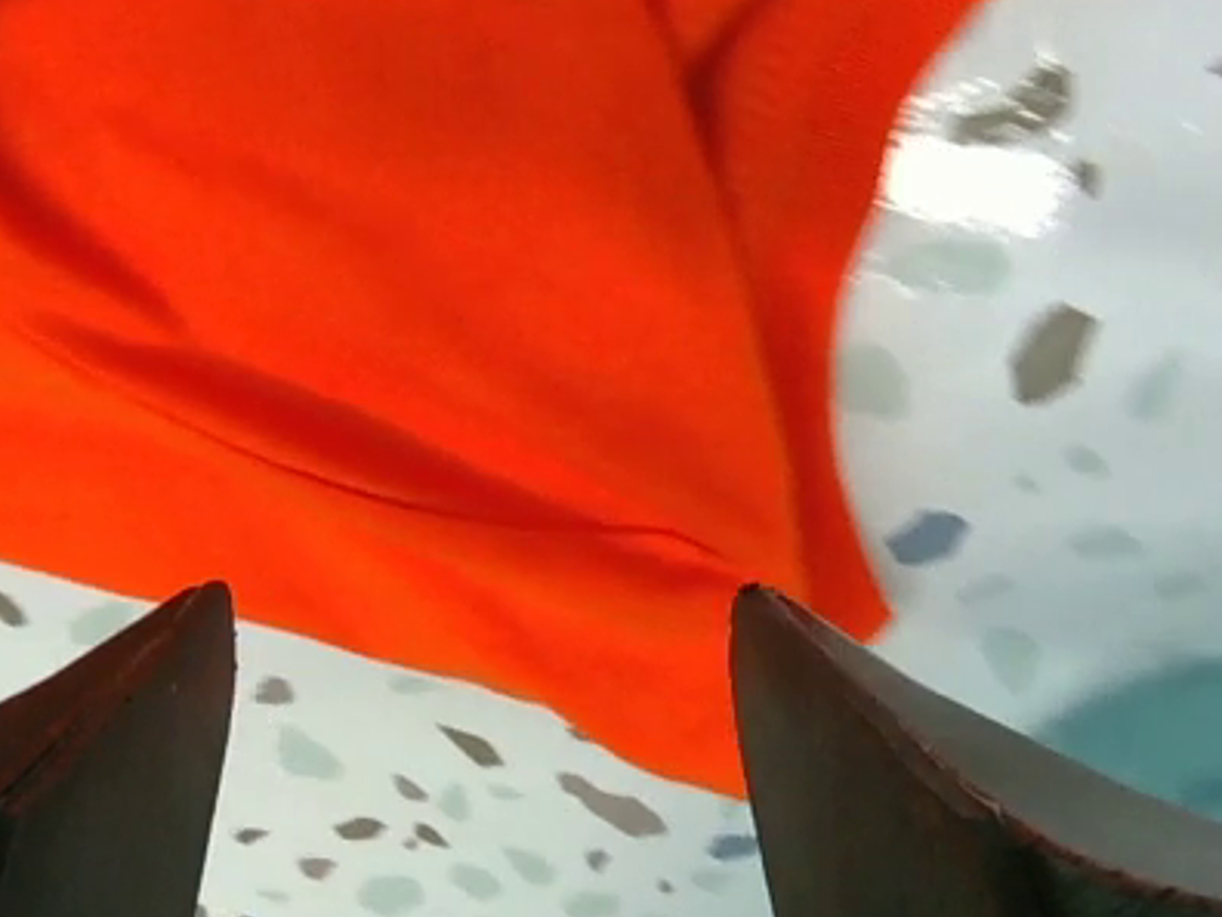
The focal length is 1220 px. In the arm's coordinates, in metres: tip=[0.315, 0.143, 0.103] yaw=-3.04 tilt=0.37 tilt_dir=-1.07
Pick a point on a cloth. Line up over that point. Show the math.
Cloth: at (140, 152)
Going straight down, the gripper lands at: (552, 329)
Error right in the picture ≈ -0.075 m
Error up in the picture ≈ 0.029 m
Picture right, in the arm's axes = (cos(yaw), sin(yaw)) = (cos(-3.04), sin(-3.04)) = (-0.995, -0.101)
Picture up, in the arm's axes = (-sin(yaw), cos(yaw)) = (0.101, -0.995)
Move = error right · picture right + error up · picture up = -0.075 · (-0.995, -0.101) + 0.029 · (0.101, -0.995) = (0.078, -0.021) m
Target = tip + move = (0.315, 0.143) + (0.078, -0.021) = (0.393, 0.122) m
Length of the move = √(0.078² + (-0.021)²) = 0.081 m
Lined up already (within 0.02 m)? 0.081 ≥ 0.02, so no
